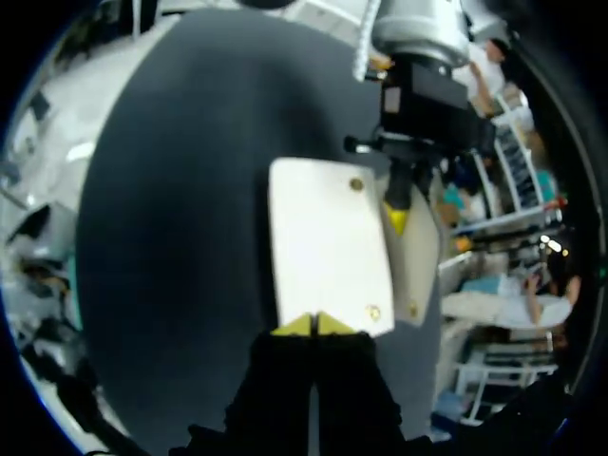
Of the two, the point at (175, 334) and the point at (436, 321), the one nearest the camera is the point at (175, 334).
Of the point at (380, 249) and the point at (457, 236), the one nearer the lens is the point at (380, 249).
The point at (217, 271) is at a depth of 0.197 m.
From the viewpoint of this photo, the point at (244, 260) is 0.215 m away.
